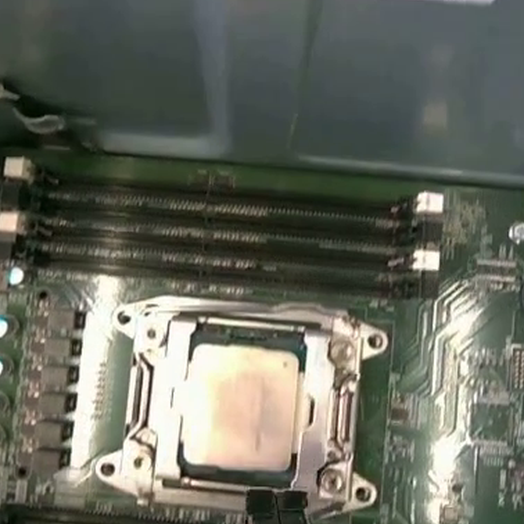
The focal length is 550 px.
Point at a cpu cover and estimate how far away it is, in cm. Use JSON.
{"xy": [162, 406], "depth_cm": 19.8}
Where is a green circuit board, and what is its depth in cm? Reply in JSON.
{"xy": [494, 368], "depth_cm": 20.4}
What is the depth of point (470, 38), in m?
0.121
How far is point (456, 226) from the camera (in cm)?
20.9
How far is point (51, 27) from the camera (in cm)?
13.7
